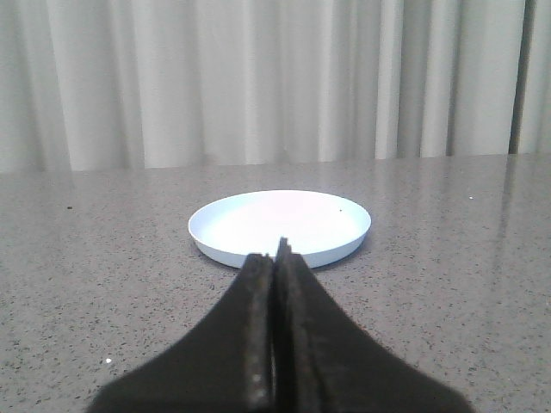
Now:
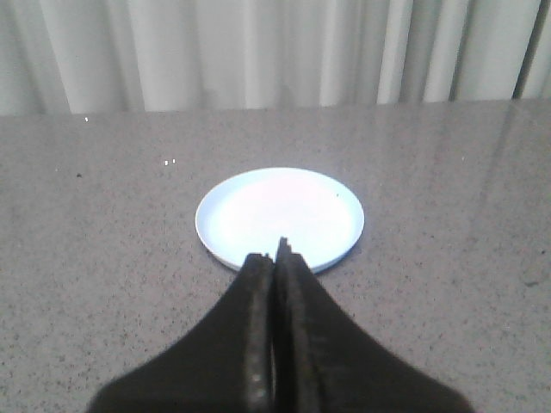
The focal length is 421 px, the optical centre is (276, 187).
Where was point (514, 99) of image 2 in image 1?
[511, 153]
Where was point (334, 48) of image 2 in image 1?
[330, 104]
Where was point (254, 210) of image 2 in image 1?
[252, 226]
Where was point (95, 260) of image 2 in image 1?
[73, 263]
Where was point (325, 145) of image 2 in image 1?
[326, 184]
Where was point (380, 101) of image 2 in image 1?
[378, 157]
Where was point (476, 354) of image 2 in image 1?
[517, 328]
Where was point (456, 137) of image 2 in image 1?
[459, 177]
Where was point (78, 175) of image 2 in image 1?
[69, 207]
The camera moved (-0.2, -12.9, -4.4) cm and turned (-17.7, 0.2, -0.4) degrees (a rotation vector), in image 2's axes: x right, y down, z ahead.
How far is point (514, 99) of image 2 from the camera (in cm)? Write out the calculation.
In image 1: (511, 153)
Lens distortion: small
Corrected for the turn = (511, 153) rotated by (17.7, -0.2, 0.4) degrees = (528, 16)
Parallax in y = 16 - 99 = -83 px
Pixels from centre = 16 - 187 = -171 px
Depth = (focal length * move down - pixels from centre * move ahead) / parallax = (421 * (-12.9) - (-171) * (-4.4)) / (-83) = (-5430.9 - 752.4) / (-83) = -6183.3 / (-83) = 74.5 cm
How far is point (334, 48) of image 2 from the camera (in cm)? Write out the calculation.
In image 1: (330, 104)
Lens distortion: small
Corrected for the turn = (330, 104) rotated by (17.7, -0.2, 0.4) degrees = (336, -44)
Parallax in y = -44 - 48 = -92 px
Pixels from centre = -44 - 187 = -231 px
Depth = (focal length * move down - pixels from centre * move ahead) / parallax = (421 * (-12.9) - (-231) * (-4.4)) / (-92) = (-5430.9 - 1016.4) / (-92) = -6447.3 / (-92) = 70.1 cm
